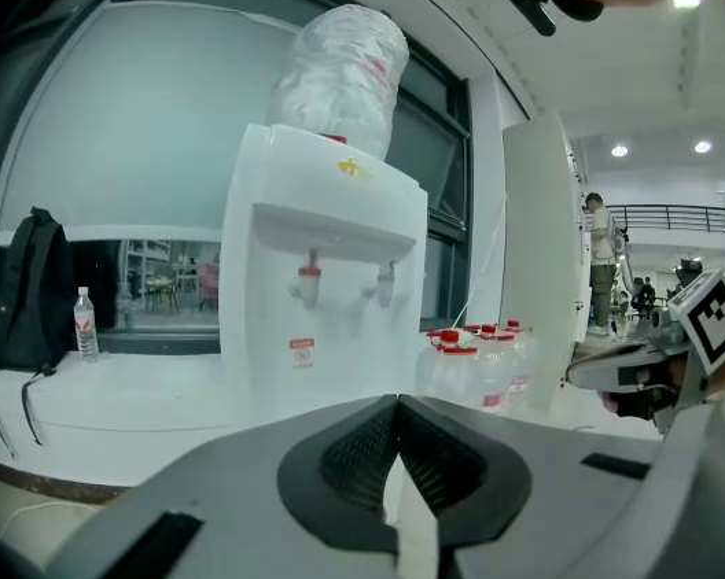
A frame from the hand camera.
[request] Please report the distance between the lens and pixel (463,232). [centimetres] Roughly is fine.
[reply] 132 cm.
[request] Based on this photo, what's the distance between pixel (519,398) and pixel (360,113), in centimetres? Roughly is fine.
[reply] 131 cm.
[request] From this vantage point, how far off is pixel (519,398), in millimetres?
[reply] 823 mm.
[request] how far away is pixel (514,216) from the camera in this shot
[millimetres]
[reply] 1035 mm.
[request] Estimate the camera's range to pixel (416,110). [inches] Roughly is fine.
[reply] 43 in.
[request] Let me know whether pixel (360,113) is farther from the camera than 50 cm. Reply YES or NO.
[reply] NO.
